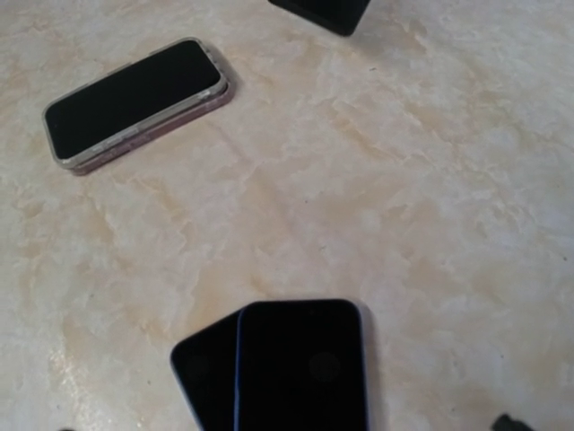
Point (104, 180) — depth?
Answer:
About 34.4 centimetres
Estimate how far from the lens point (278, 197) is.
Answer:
About 31.7 centimetres
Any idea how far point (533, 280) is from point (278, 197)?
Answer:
About 17.7 centimetres
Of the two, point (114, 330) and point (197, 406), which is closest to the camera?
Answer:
Point (197, 406)
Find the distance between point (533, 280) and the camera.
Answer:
About 26.4 centimetres
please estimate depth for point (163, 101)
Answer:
About 34.9 centimetres
